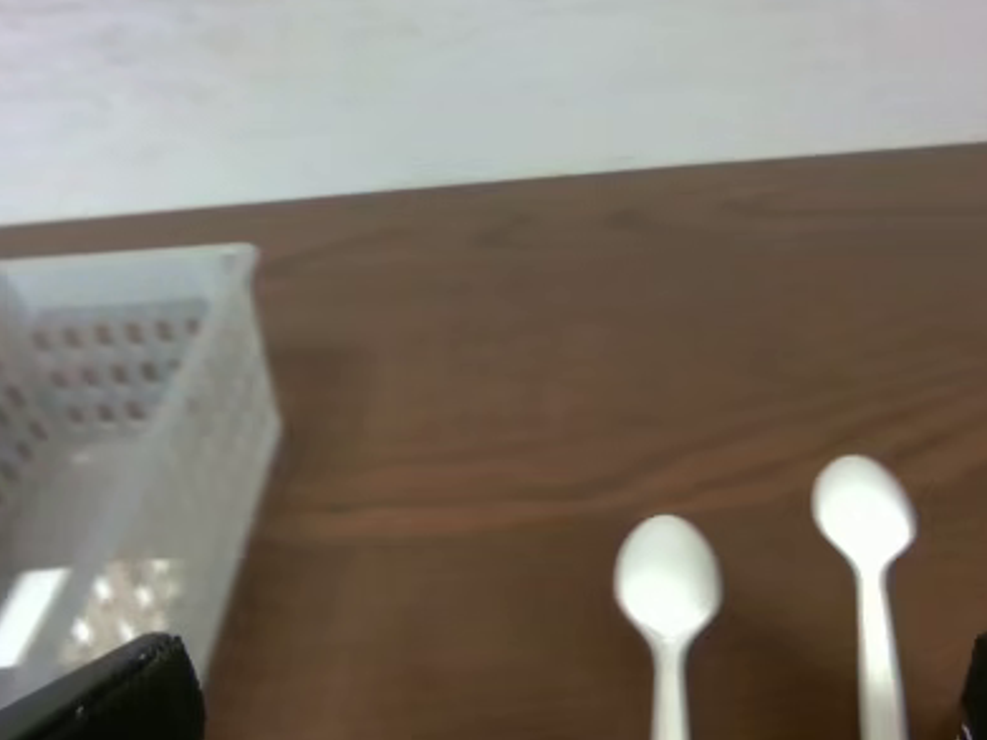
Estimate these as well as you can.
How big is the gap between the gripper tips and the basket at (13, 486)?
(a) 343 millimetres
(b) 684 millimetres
a
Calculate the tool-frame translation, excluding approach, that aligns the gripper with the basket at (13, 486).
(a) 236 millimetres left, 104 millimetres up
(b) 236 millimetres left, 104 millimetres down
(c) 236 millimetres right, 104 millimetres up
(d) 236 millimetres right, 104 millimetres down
b
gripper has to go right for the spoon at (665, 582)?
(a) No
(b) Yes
b
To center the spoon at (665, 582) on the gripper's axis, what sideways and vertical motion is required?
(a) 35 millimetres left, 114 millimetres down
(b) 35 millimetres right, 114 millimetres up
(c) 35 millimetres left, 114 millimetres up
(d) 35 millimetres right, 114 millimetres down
d
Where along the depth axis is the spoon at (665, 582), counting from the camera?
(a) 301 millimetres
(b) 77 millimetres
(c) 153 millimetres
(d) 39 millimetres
a
